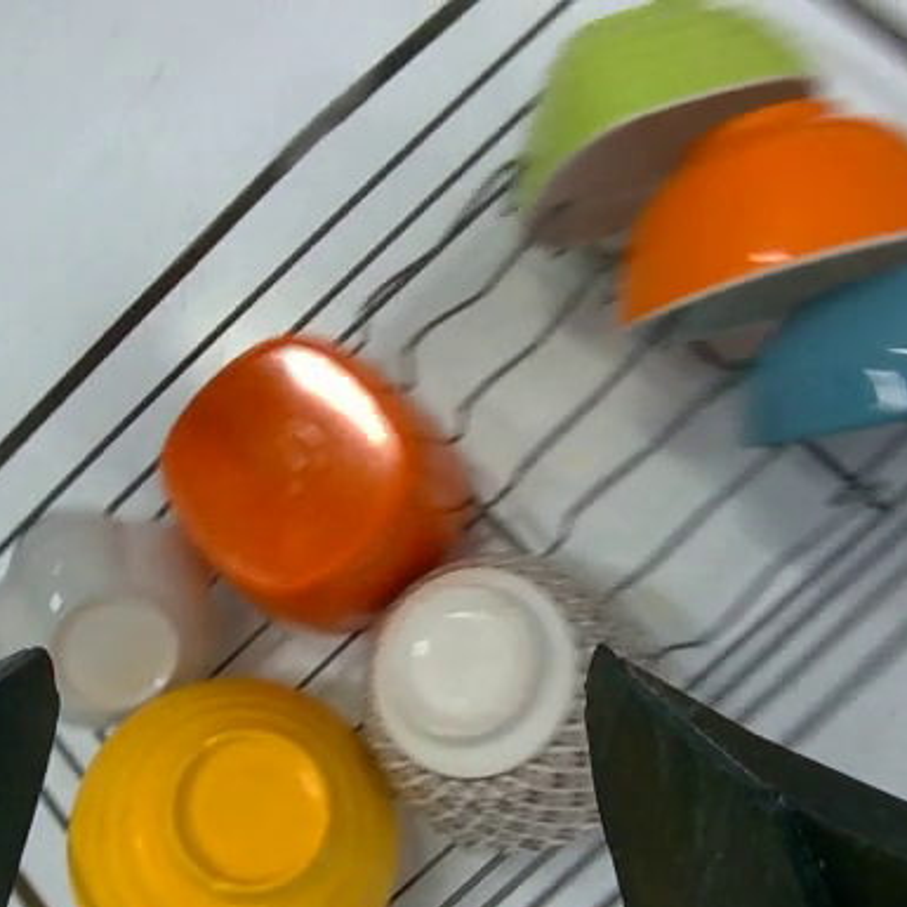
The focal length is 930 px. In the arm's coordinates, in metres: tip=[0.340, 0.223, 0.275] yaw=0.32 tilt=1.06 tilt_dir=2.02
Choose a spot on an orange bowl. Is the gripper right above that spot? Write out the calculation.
Orange bowl: at (804, 199)
Going straight down, the gripper lands at: (448, 696)
Gap right in the picture ≈ 0.112 m
Gap up in the picture ≈ 0.141 m
Picture right, in the arm's axes = (cos(yaw), sin(yaw)) = (cos(0.32), sin(0.32)) = (0.949, 0.315)
Picture up, in the arm's axes = (-sin(yaw), cos(yaw)) = (-0.315, 0.949)
Move = gap right × picture right + gap up × picture up = 0.112 × (0.949, 0.315) + 0.141 × (-0.315, 0.949) = (0.062, 0.169) m
Target = tip + move = (0.340, 0.223) + (0.062, 0.169) = (0.402, 0.392) m
Distance to move = √(0.062² + 0.169²) = 0.180 m
Lined up (within 0.02 m)? 0.180 ≥ 0.02, so no
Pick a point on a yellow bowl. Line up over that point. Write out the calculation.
Yellow bowl: at (232, 835)
Going straight down, the gripper lands at: (448, 696)
Gap right in the picture ≈ -0.073 m
Gap up in the picture ≈ -0.046 m
Picture right, in the arm's axes = (cos(yaw), sin(yaw)) = (cos(0.32), sin(0.32)) = (0.949, 0.315)
Picture up, in the arm's axes = (-sin(yaw), cos(yaw)) = (-0.315, 0.949)
Move = gap right × picture right + gap up × picture up = -0.073 × (0.949, 0.315) + (-0.046) × (-0.315, 0.949) = (-0.055, -0.067) m
Target = tip + move = (0.340, 0.223) + (-0.055, -0.067) = (0.285, 0.156) m
Distance to move = √((-0.055)² + (-0.067)²) = 0.087 m
Lined up before the move (within 0.02 m)? 0.087 ≥ 0.02, so no
